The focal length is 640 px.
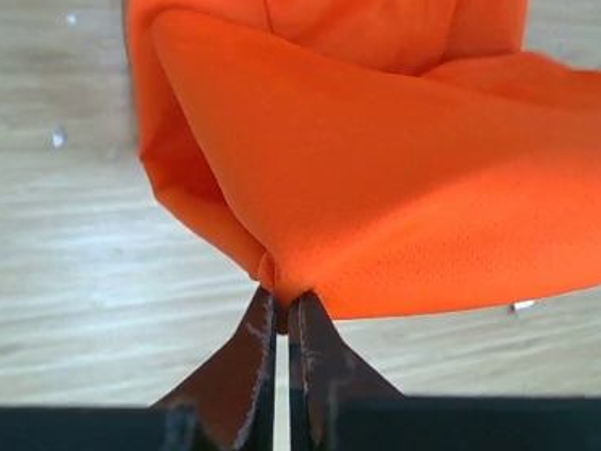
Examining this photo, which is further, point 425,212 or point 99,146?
point 99,146

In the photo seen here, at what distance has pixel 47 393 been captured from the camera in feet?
1.036

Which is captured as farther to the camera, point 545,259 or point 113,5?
point 113,5

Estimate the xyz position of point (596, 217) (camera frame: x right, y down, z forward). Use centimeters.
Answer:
(8.2, -0.2, 17.4)

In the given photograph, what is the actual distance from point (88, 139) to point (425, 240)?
0.195 meters

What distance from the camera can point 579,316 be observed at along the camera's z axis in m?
0.435

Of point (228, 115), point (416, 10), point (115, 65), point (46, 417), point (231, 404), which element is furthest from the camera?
point (416, 10)

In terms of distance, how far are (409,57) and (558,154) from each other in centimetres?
17.1

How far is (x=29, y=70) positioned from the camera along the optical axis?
0.280m

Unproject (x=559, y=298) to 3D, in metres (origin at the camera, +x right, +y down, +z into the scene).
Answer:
(0.175, 0.049, 0.425)

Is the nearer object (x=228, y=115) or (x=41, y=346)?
(x=228, y=115)

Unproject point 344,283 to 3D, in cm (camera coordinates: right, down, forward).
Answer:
(1.0, 1.3, 14.8)

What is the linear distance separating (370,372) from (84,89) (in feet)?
0.783

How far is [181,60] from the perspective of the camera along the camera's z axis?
250mm

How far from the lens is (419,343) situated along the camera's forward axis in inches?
15.41

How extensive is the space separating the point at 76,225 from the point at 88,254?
0.050 feet

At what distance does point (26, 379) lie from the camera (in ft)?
1.017

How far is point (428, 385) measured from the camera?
1.317 feet

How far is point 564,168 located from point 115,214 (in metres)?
0.211

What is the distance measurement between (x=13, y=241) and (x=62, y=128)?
57 millimetres

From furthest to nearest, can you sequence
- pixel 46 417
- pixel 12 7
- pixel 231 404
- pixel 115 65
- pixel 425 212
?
pixel 115 65 > pixel 12 7 > pixel 425 212 > pixel 231 404 > pixel 46 417

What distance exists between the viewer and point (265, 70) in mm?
239

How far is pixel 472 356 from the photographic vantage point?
41.0 centimetres
